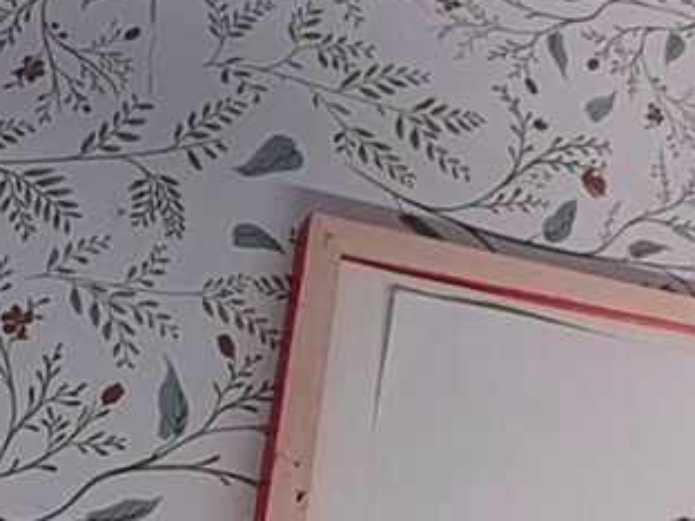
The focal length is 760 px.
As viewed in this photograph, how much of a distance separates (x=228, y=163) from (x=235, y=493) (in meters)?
0.140

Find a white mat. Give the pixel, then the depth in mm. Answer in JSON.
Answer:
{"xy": [341, 446], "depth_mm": 308}

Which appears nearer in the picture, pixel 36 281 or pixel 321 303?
pixel 36 281

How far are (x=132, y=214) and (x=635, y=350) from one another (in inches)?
9.89

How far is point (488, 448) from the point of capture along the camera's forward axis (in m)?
0.327

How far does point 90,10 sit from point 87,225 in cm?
10.7

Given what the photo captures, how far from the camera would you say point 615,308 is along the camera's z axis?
36.1cm

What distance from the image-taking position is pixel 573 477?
0.336 m

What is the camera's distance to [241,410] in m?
0.300

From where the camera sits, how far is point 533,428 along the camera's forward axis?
1.103 ft

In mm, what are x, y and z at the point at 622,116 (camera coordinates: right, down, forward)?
(158, -80, 410)

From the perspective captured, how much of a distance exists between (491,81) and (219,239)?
17.0 cm

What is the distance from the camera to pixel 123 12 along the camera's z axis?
333mm

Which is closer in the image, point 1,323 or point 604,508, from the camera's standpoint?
point 1,323

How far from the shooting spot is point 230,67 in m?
0.342

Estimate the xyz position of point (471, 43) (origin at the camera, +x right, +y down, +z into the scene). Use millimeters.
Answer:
(66, -115, 390)

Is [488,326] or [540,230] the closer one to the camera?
[488,326]

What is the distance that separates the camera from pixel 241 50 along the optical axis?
0.347 meters
